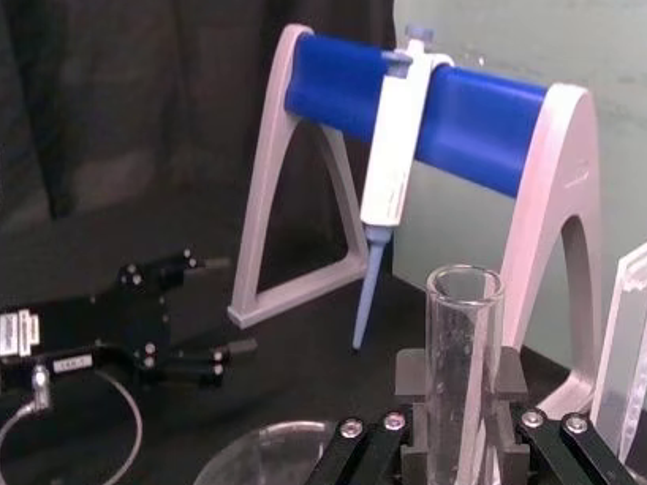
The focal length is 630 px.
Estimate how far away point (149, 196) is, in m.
0.84
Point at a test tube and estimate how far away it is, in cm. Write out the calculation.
Pixel: (465, 293)
Edges: (426, 380), (494, 380)
Size in pixels = 494 - 426 = 68 px
Physical size ≈ 1.5 cm
Depth = focal length × physical size / size in pixels = 630 × 1.5 / 68 = 13.9 cm
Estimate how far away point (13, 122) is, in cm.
70.0
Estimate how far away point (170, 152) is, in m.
0.86
